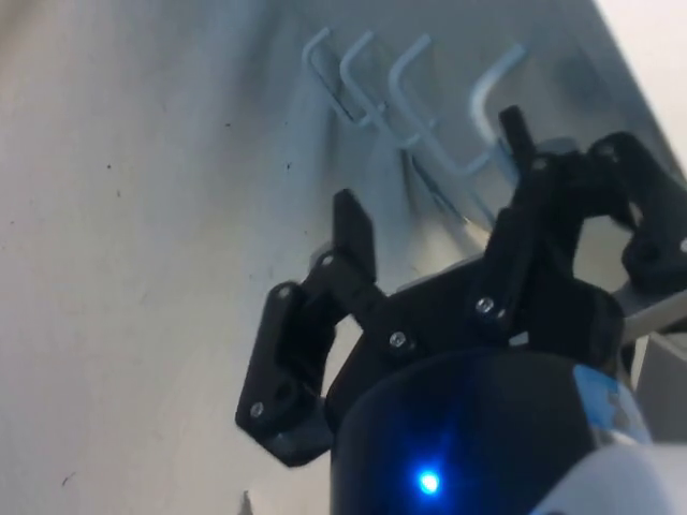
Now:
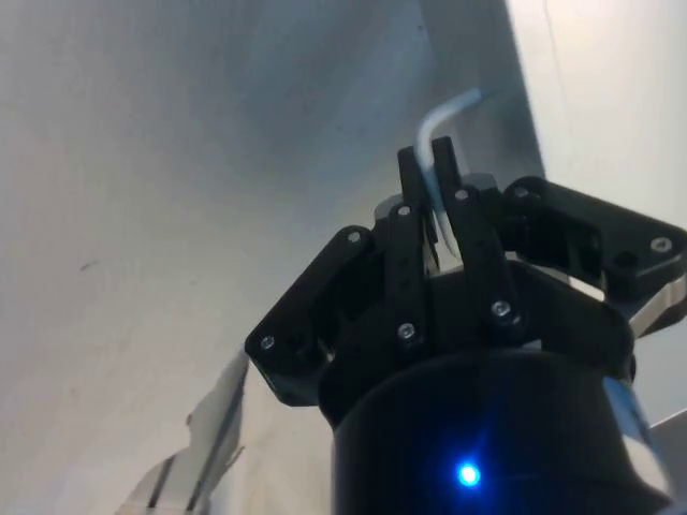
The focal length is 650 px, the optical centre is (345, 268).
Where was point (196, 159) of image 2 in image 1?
[127, 354]
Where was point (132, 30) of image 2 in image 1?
[21, 272]
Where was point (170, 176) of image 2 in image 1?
[108, 378]
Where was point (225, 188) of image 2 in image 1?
[165, 368]
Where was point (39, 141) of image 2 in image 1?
out of view
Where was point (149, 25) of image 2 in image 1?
[34, 262]
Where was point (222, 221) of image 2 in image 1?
[174, 397]
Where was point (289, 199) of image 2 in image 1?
[229, 355]
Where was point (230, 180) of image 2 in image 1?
[166, 361]
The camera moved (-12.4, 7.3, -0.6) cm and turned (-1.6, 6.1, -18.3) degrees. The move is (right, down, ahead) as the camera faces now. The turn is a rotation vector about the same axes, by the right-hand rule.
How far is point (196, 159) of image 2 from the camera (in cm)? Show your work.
In image 1: (127, 354)
Lens distortion: small
With the camera's turn undone = (127, 354) rotated by (1.6, -6.1, 18.3) degrees = (34, 252)
Disparity in x = 34 − 196 = -162 px
Pixels from centre = 34 − 345 = -311 px
Depth = (focal length × move right − pixels from centre × move ahead) ÷ disparity = (650 × (-12.4) − (-311) × (-0.6)) ÷ (-162) = (-8060 − 186.6) ÷ (-162) = -8246.6 ÷ (-162) = 50.9 cm
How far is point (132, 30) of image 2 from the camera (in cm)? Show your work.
In image 1: (21, 272)
Lens distortion: small
With the camera's turn undone = (21, 272) rotated by (1.6, -6.1, 18.3) degrees = (-51, 134)
Disparity in x = -51 − 132 = -183 px
Pixels from centre = -51 − 345 = -396 px
Depth = (focal length × move right − pixels from centre × move ahead) ÷ disparity = (650 × (-12.4) − (-396) × (-0.6)) ÷ (-183) = (-8060 − 237.6) ÷ (-183) = -8297.6 ÷ (-183) = 45.3 cm
